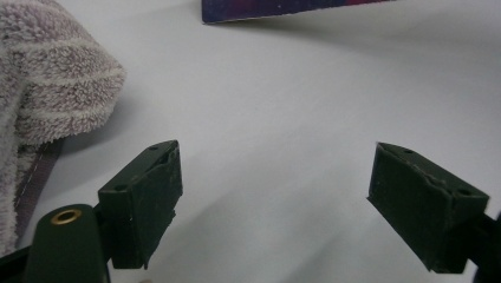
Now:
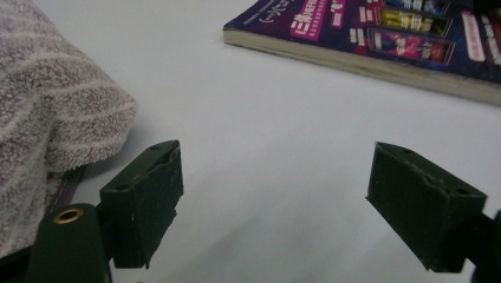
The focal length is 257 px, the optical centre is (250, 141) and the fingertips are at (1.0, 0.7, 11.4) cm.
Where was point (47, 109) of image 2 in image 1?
[17, 67]
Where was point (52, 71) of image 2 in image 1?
[22, 20]
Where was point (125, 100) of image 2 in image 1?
[112, 66]
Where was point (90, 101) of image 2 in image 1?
[70, 63]
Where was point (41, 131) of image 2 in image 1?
[10, 93]
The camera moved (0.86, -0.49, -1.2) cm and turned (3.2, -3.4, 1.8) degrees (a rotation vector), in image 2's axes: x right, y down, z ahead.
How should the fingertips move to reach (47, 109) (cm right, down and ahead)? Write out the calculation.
Match in image 1: (17, 67)
Lens distortion: small
Corrected for the turn = (17, 67) rotated by (-3.2, 3.4, -1.8) degrees = (44, 92)
Parallax in y = 92 - 109 = -17 px
Pixels from centre = 92 - 141 = -49 px
Depth = (focal length × move down - pixels from centre × move ahead) / parallax = (257 × (-0.49) - (-49) × (-1.2)) / (-17) = (-125.93 - 58.8) / (-17) = -184.73 / (-17) = 10.9 cm
Right of the camera = (x - centre x) × depth / focal length = (47 - 250) × 10.9 / 257 = -8.6 cm
Down from the camera = (y - centre y) × depth / focal length = (109 - 141) × 10.9 / 257 = -1.4 cm
From the fingertips = (right, down, depth) - fingertips = (-8.6, -1.4, 10.9) - (1.0, 0.7, 11.4) = (-9.6, -2.1, -0.5) cm
Between the fingers? no
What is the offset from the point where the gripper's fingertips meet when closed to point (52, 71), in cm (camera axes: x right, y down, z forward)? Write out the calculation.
Match in image 1: (22, 20)
Lens distortion: small
Corrected for the turn = (22, 20) rotated by (-3.2, 3.4, -1.8) degrees = (49, 49)
Parallax in y = 49 - 71 = -22 px
Pixels from centre = 49 - 141 = -92 px
Depth = (focal length × move down - pixels from centre × move ahead) / parallax = (257 × (-0.49) - (-92) × (-1.2)) / (-22) = (-125.93 - 110.4) / (-22) = -236.33 / (-22) = 10.7 cm
Right of the camera = (x - centre x) × depth / focal length = (52 - 250) × 10.7 / 257 = -8.2 cm
Down from the camera = (y - centre y) × depth / focal length = (71 - 141) × 10.7 / 257 = -2.9 cm
From the fingertips = (right, down, depth) - fingertips = (-8.2, -2.9, 10.7) - (1.0, 0.7, 11.4) = (-9.2, -3.6, -0.7) cm
Between the fingers? no
